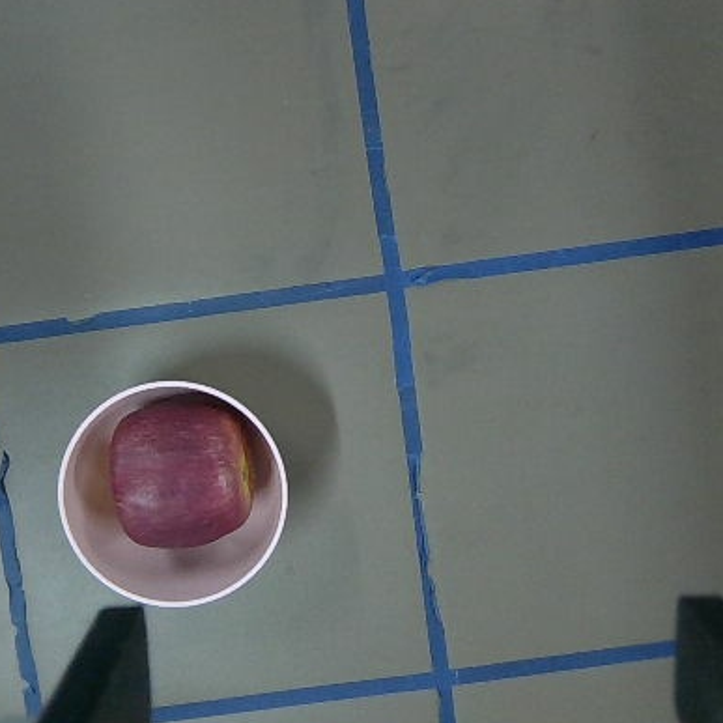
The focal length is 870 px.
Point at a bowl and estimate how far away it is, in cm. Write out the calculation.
Position in the image: (174, 578)
Endpoints: (58, 494), (286, 494)
Span in the image = 286 - 58 = 228 px
Actual span: about 12.6 cm
Depth = focal length * actual span / span in the image = 870 * 12.6 / 228 = 48.1 cm
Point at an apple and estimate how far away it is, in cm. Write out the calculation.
Position in the image: (182, 473)
Endpoints: (166, 398), (195, 544)
Span in the image = sqrt((195 - 166)^2 + (544 - 398)^2) = 149 px
Actual span: about 8.1 cm
Depth = focal length * actual span / span in the image = 870 * 8.1 / 149 = 47.3 cm
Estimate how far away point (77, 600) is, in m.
0.523
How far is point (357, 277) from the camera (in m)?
0.503
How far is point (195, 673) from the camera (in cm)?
52.7
